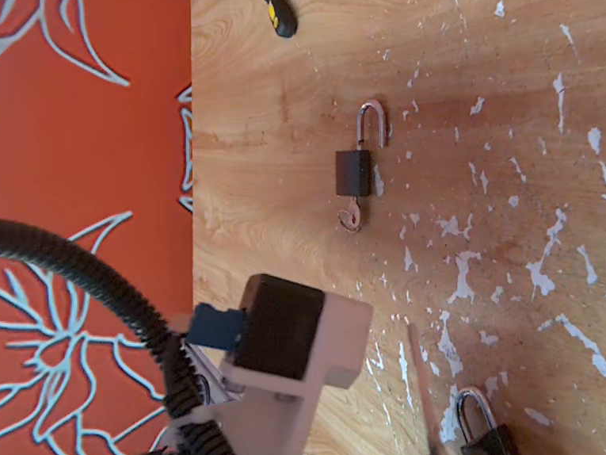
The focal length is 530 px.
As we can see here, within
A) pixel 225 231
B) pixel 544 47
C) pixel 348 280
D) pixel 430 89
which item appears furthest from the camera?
pixel 225 231

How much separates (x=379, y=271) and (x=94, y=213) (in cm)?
55.2

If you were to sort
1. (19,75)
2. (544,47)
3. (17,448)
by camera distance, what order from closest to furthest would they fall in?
(544,47) < (19,75) < (17,448)

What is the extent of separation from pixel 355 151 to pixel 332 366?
17.2 cm

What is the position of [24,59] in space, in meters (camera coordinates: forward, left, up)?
(0.754, 0.320, 0.197)

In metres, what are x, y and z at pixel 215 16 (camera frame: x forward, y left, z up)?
(0.658, 0.095, 0.233)

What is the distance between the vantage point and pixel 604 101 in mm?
181

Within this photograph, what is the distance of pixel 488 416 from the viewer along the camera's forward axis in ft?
0.841

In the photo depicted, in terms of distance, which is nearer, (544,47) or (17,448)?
(544,47)

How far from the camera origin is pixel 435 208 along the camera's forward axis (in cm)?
28.8

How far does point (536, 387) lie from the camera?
0.225 meters

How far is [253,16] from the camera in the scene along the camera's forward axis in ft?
1.774

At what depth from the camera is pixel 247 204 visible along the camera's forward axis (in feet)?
1.900

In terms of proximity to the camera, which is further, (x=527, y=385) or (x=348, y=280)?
(x=348, y=280)

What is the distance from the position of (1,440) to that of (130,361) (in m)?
0.149

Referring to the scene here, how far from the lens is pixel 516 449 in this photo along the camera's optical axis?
237 mm

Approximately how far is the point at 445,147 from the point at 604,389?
137 millimetres

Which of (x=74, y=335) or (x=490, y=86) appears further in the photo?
(x=74, y=335)

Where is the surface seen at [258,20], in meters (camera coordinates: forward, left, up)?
(0.530, 0.038, 0.187)

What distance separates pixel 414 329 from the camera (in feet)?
1.018

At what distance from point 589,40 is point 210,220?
573 mm

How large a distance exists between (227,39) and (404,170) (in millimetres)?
370
